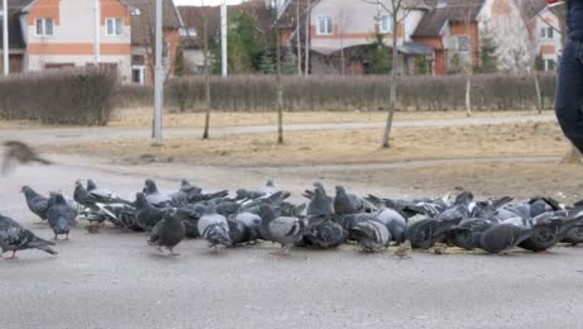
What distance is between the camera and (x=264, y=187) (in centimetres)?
1227

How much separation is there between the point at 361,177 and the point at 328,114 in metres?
31.7

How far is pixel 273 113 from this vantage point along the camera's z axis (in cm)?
5087

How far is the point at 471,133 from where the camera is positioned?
3051 centimetres

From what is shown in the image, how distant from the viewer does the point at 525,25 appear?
217 ft

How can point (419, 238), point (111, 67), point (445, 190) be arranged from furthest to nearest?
point (111, 67) > point (445, 190) > point (419, 238)

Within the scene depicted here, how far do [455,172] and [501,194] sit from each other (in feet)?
9.00

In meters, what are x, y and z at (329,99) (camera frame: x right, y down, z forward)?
(1.64, -2.81, 54.89)

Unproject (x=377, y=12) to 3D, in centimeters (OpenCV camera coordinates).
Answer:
(506, -898, 7483)

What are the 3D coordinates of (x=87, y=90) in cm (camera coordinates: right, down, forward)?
(-625, -227, 3915)

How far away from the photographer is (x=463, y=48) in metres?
75.8

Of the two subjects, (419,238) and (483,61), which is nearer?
(419,238)

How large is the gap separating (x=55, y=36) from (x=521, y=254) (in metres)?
69.5

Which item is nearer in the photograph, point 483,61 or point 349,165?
point 349,165

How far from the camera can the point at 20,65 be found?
258 feet

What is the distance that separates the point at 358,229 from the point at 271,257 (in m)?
0.72

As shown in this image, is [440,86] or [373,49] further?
[373,49]

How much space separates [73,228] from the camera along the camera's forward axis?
456 inches

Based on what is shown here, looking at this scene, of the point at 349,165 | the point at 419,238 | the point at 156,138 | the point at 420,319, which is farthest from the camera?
the point at 156,138

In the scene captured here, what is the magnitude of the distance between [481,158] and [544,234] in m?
11.7

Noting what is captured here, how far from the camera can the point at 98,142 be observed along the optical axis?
2954 cm

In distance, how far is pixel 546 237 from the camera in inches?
364

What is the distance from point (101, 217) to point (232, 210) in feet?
4.75
